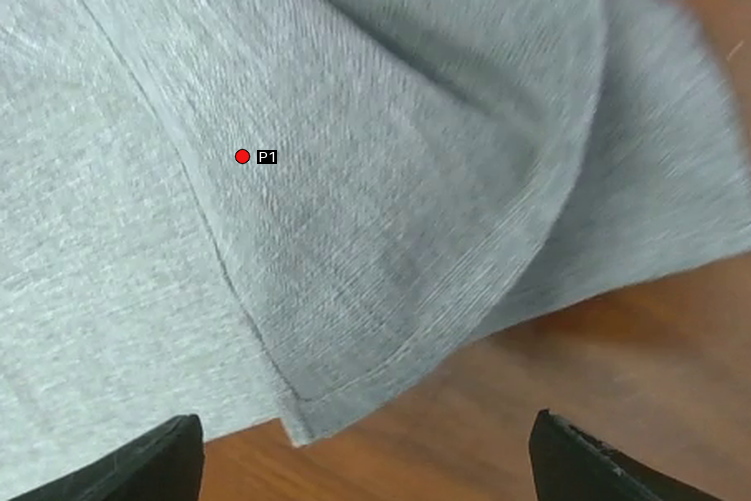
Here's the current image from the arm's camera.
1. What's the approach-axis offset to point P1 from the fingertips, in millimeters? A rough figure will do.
35 millimetres.
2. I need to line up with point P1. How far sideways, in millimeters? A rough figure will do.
Left 25 millimetres.
